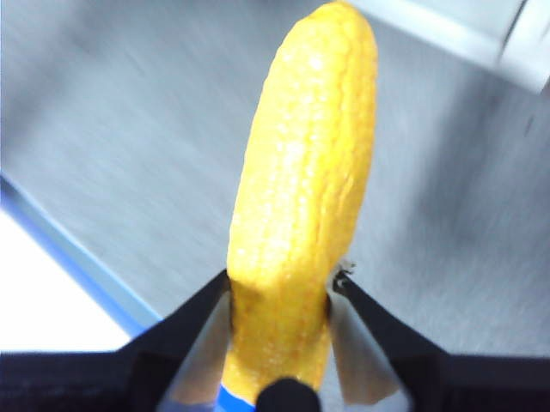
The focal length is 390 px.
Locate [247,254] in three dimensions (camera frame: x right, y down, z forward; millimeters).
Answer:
(-10, 14, 111)

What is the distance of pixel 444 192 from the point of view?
0.263 metres

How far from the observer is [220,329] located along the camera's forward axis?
0.105 m

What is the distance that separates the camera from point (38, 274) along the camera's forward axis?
1.140ft

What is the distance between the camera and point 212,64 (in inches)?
12.84

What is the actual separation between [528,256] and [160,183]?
274 mm

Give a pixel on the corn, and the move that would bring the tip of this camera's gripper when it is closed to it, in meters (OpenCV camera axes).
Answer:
(300, 189), offset (0.005, -0.030, -0.030)

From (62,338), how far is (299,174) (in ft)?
1.055

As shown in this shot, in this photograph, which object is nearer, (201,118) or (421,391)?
(421,391)

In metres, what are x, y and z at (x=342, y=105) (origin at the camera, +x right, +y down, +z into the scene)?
(0.016, -0.026, 0.102)

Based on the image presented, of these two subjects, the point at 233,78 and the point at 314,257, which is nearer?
the point at 314,257

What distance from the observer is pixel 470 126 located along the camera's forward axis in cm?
26.3

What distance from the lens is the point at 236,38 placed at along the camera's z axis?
32.3cm

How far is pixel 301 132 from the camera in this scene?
10.3 centimetres

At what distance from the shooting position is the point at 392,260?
0.876 feet

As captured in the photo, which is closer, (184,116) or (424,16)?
(424,16)

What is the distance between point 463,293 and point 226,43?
26.4 centimetres

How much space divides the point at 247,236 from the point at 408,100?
0.692ft
